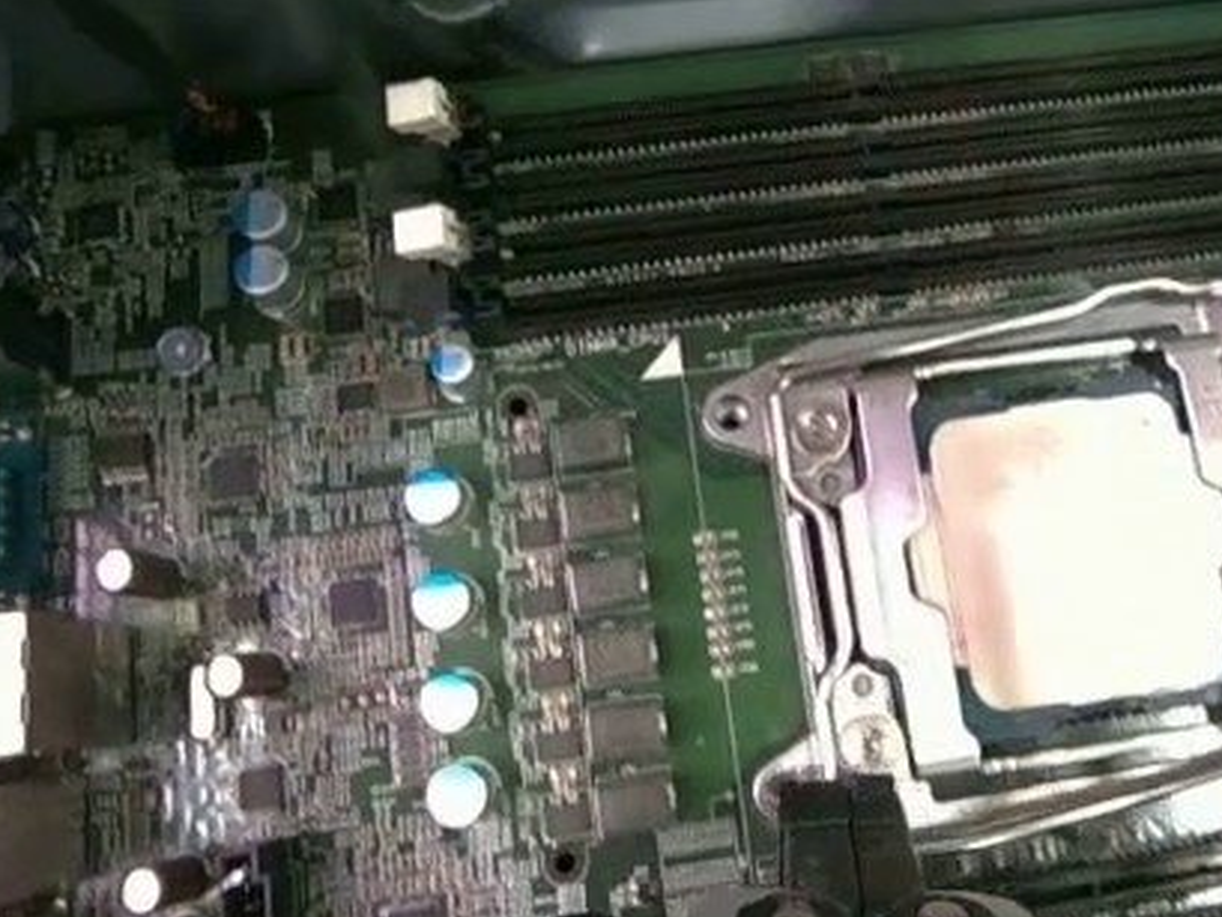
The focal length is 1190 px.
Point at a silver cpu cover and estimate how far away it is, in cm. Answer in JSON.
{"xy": [1071, 595], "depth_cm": 17.1}
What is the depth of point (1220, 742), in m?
0.171
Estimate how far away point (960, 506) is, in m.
0.174
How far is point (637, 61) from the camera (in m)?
0.198
